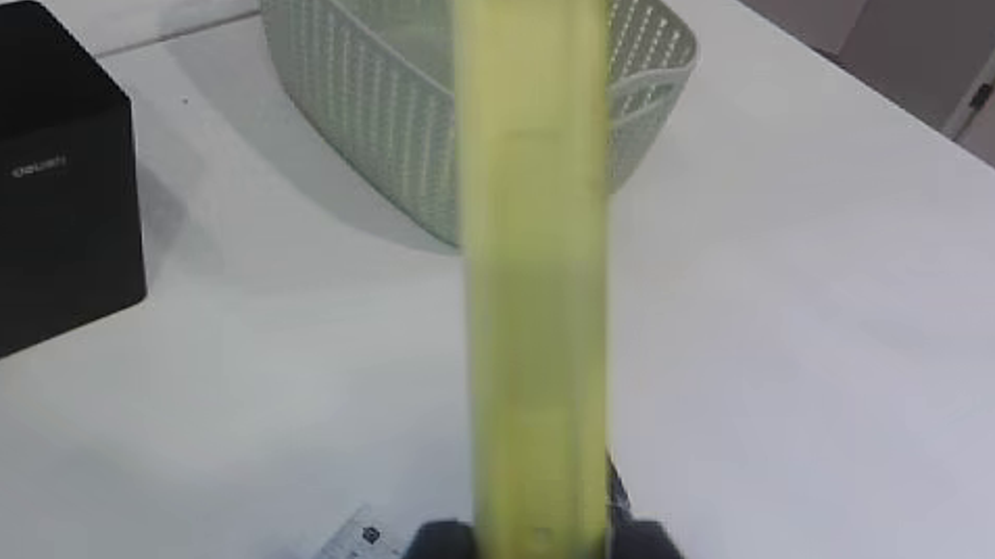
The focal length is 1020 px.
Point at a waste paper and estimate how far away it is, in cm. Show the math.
Location: (530, 278)
Opposite edges: (468, 310), (608, 306)
Span in the image = sqrt((608 - 468)^2 + (310 - 306)^2) = 140 px
True span ≈ 1.4 cm
Depth = focal length * true span / span in the image = 1020 * 1.4 / 140 = 10.2 cm
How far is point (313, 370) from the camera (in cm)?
42.8
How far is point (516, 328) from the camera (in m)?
0.100
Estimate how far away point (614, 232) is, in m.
0.530
